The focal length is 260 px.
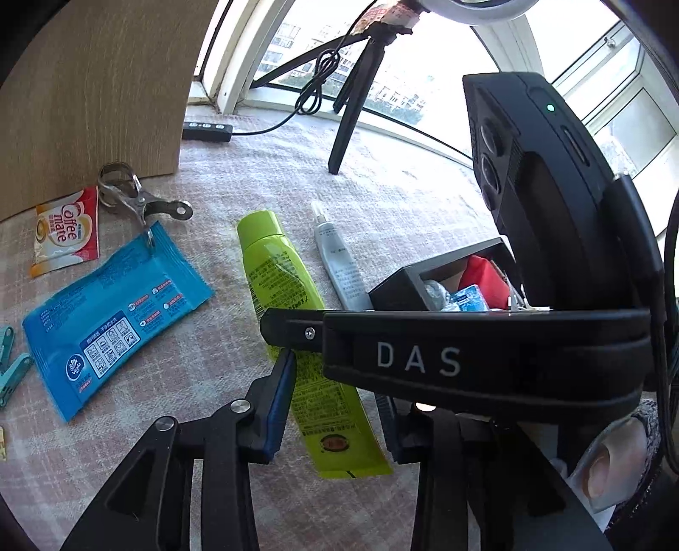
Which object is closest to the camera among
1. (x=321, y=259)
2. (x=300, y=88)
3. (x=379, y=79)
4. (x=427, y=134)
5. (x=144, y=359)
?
(x=144, y=359)

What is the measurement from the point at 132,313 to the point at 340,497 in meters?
0.163

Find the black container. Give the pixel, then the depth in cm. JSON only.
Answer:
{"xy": [394, 291], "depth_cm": 18.6}

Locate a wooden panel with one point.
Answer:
(94, 84)

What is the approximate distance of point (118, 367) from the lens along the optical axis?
93 mm

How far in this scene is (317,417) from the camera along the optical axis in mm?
108

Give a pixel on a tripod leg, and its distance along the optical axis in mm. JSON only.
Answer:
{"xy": [347, 123], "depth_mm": 233}

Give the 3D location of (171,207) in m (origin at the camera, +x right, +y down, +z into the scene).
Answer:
(-0.108, -0.052, 0.140)

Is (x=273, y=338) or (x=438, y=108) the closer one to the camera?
(x=273, y=338)

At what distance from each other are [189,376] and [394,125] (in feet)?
1.844

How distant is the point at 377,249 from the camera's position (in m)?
0.244

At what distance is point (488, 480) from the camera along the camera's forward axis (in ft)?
0.147

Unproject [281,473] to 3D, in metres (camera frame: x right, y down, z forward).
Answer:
(-0.030, 0.103, 0.115)

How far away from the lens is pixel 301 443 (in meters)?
0.130

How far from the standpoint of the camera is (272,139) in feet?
0.810

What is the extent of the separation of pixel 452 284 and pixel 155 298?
279mm

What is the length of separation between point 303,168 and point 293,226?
0.087 metres

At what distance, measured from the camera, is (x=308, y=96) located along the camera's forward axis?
19.7 cm

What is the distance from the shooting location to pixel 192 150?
185mm

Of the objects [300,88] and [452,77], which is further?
[452,77]
